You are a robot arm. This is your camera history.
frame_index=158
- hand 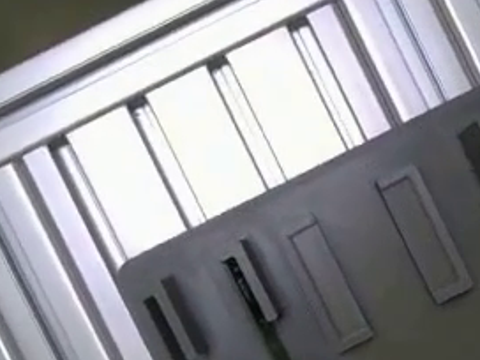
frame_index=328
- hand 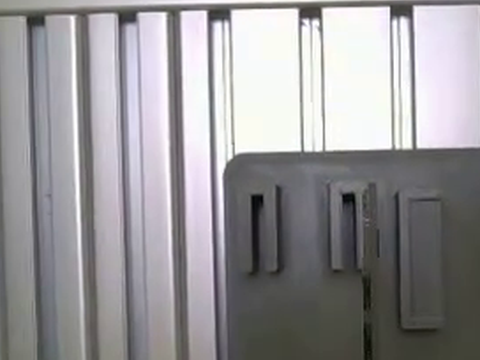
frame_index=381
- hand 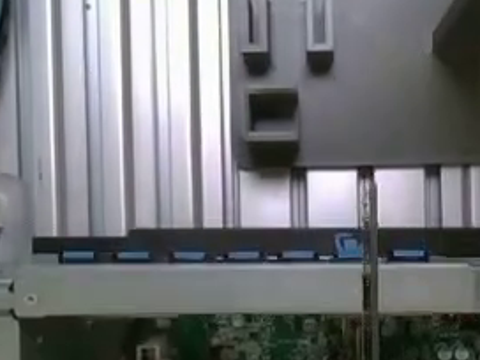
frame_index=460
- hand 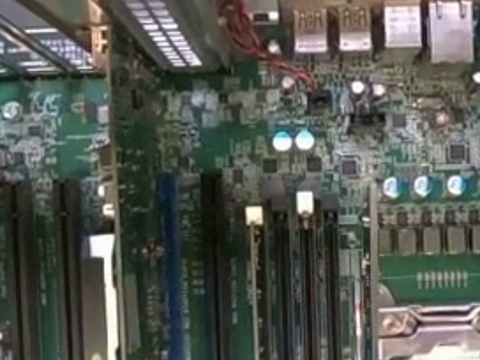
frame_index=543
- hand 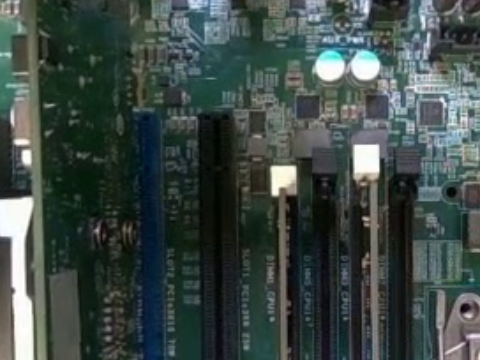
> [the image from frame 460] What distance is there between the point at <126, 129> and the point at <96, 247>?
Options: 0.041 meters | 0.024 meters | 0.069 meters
0.041 meters
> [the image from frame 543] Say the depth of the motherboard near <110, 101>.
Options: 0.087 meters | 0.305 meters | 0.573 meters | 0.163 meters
0.163 meters
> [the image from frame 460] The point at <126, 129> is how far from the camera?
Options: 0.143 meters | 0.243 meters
0.243 meters
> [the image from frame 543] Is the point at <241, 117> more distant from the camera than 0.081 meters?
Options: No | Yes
Yes
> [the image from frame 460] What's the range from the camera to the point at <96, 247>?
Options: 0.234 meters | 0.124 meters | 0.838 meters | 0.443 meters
0.234 meters
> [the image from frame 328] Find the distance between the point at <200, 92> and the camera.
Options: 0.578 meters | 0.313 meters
0.313 meters
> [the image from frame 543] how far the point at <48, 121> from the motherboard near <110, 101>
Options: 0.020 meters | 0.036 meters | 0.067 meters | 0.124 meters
0.036 meters
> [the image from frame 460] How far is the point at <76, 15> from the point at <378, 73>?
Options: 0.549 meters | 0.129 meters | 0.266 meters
0.129 meters
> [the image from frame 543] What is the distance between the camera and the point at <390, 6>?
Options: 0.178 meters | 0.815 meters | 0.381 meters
0.178 meters
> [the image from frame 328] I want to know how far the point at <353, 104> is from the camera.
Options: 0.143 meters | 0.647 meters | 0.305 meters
0.305 meters
